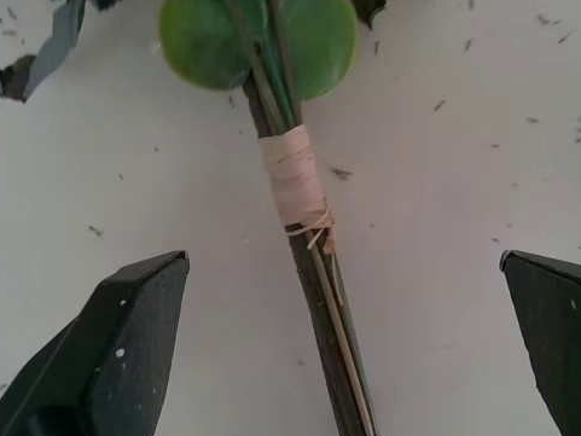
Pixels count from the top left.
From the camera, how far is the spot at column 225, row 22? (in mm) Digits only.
117
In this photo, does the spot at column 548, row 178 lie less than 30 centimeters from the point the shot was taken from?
Yes
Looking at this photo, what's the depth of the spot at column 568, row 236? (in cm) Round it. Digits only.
15
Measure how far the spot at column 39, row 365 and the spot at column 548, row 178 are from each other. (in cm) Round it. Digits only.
15
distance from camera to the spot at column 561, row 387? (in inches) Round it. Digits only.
3
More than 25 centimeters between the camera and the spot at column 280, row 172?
No
